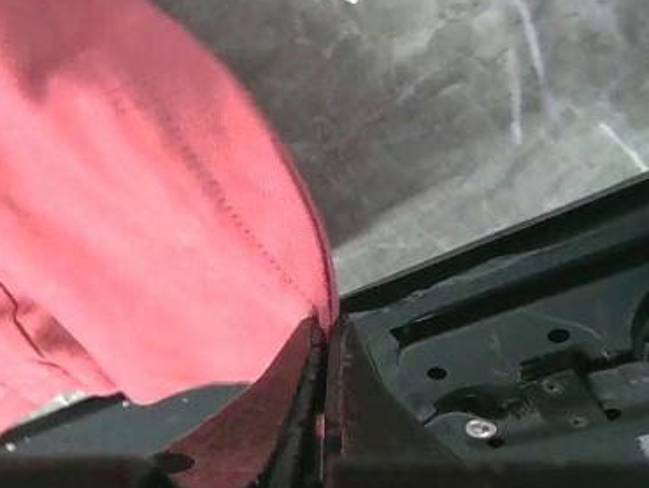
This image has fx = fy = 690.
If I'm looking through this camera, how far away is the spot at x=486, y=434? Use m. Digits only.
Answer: 0.233
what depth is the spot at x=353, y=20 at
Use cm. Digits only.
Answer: 15.7
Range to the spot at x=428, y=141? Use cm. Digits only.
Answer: 17.4
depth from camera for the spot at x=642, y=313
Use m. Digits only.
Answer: 0.179
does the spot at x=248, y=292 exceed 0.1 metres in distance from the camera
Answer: Yes
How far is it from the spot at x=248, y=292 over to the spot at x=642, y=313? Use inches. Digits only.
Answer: 4.1
